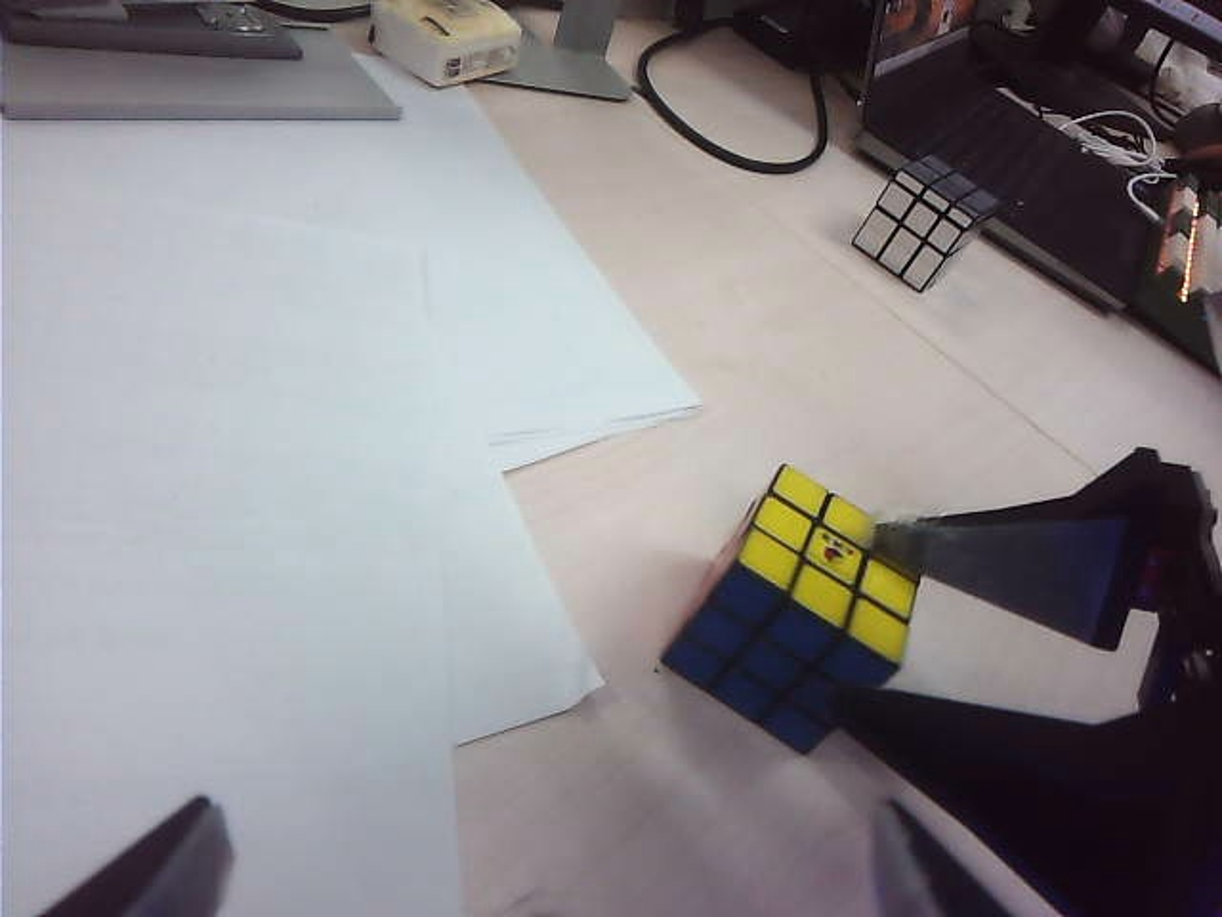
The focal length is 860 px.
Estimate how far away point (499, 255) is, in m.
0.418
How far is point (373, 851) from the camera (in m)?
0.221
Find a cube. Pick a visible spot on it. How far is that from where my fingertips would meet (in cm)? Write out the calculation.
Where the fingertips would meet: pixel (542, 808), depth ≈ 9.5 cm
Cube: pixel (804, 612), depth ≈ 25.1 cm
Forward = object depth - fingertip depth = 25.1 - 9.5 = 15.6 cm
Right of the fingertips ≈ 6.1 cm
Down from the fingertips ≈ 0.6 cm
Straight-line distance = √(forward² + right² + down²) = √(15.6² + 6.1² + 0.6²) = 16.8 cm
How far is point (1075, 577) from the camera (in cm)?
26.3
